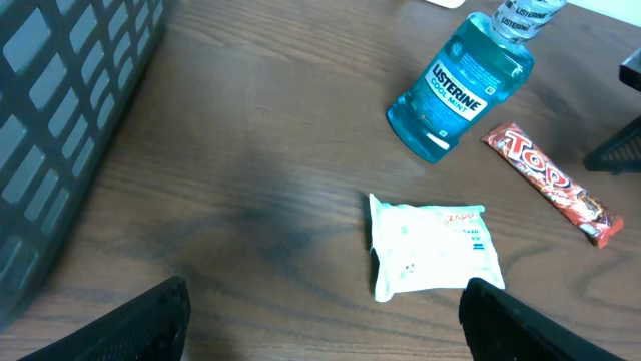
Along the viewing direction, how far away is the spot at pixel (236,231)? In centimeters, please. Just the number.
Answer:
26
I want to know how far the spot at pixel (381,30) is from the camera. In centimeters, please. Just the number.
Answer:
43
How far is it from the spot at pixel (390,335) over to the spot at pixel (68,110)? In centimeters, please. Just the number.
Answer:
26
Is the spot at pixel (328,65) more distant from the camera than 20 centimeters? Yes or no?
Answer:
yes
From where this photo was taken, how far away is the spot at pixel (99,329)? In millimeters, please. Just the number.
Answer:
65
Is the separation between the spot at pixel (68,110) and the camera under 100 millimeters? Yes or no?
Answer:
no
